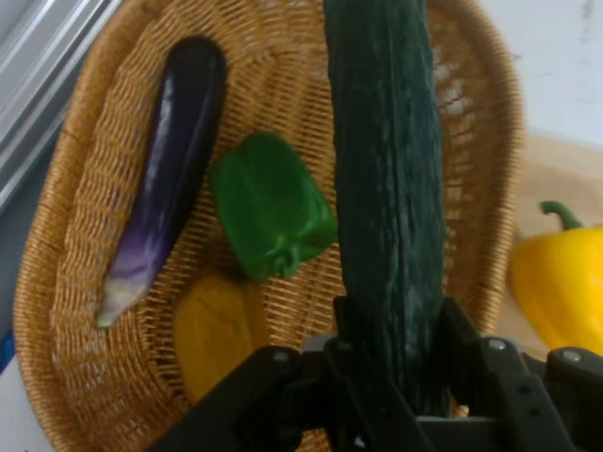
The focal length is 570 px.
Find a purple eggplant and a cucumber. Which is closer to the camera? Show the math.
Purple eggplant: at (165, 169), depth ~ 36.6 cm
Cucumber: at (386, 187), depth ~ 15.1 cm
Depths: 15.1 < 36.6
Closer: cucumber
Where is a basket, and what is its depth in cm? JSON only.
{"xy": [76, 282], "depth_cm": 35.9}
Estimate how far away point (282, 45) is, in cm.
40.7
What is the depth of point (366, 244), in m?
0.154
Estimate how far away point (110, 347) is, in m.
0.372
